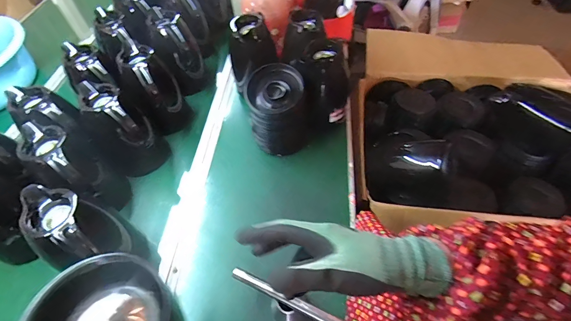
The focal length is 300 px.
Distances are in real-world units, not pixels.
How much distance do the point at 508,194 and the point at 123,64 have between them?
0.940 meters

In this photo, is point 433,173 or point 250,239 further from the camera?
point 433,173

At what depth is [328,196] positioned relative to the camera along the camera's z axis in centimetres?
69.1

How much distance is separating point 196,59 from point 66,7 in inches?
21.30

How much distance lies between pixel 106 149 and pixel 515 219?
881mm

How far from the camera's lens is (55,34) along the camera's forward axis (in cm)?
121.0

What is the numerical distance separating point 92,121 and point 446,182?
0.766 m

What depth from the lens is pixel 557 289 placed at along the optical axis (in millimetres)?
257

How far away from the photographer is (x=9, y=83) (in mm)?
906

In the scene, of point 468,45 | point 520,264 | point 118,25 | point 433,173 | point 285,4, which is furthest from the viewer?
point 468,45

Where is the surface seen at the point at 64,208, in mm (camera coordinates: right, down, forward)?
(-343, 75, 472)

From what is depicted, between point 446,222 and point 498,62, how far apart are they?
0.752 metres

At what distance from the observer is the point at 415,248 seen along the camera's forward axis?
0.908 feet

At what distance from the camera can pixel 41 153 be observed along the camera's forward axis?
0.552 metres

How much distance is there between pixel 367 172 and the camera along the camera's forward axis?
77.3 cm

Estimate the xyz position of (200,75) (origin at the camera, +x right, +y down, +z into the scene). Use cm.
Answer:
(-24.8, -25.0, 89.4)

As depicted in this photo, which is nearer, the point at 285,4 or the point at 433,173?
the point at 433,173

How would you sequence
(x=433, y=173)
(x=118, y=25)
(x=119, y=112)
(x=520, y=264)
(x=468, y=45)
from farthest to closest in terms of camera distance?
(x=468, y=45)
(x=118, y=25)
(x=433, y=173)
(x=119, y=112)
(x=520, y=264)

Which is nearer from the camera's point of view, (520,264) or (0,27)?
(520,264)

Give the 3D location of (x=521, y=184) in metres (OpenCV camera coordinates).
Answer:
(0.570, 0.057, 0.737)

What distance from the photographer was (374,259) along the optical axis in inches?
10.42

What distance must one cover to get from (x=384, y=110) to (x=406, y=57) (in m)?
0.282

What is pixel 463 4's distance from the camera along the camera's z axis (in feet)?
6.789
